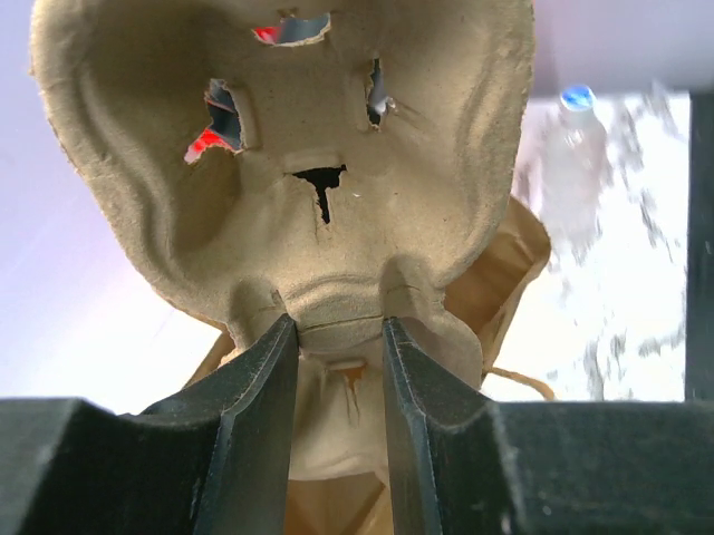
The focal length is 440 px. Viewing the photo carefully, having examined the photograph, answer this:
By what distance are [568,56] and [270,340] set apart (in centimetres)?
79.0

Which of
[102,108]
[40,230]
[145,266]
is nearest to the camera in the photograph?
[102,108]

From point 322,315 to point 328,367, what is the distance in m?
0.020

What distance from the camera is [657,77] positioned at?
0.686 m

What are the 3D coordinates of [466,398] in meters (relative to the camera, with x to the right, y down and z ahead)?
(0.020, 0.023, 0.080)

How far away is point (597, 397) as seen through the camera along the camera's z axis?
0.458 m

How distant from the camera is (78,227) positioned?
0.590m

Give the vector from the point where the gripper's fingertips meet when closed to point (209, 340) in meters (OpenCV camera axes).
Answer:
(-0.229, 0.087, 0.532)

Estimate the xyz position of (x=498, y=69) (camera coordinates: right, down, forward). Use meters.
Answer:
(0.031, -0.045, 0.096)

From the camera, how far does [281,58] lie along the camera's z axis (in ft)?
0.403

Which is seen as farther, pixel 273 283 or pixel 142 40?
pixel 273 283

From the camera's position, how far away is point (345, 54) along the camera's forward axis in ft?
0.403

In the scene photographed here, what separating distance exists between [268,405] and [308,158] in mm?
88

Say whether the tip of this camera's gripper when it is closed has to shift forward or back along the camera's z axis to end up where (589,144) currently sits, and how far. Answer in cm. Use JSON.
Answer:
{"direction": "forward", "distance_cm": 30.0}

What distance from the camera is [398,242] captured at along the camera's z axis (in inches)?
5.41

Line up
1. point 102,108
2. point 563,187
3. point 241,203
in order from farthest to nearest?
1. point 563,187
2. point 241,203
3. point 102,108

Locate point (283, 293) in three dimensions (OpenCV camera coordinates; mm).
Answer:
(-23, 6, 133)

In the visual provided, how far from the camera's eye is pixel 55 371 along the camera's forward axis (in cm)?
58.4

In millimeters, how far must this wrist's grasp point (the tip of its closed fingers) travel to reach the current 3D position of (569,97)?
395

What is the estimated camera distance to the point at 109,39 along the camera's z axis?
0.090 m

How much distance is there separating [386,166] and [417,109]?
0.027m

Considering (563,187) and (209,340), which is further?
(209,340)

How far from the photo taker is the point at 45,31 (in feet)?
0.270

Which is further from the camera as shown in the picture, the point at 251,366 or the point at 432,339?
the point at 432,339

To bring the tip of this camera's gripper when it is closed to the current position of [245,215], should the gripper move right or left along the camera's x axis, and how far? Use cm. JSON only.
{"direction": "left", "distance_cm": 3.1}

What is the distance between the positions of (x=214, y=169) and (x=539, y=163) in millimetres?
632
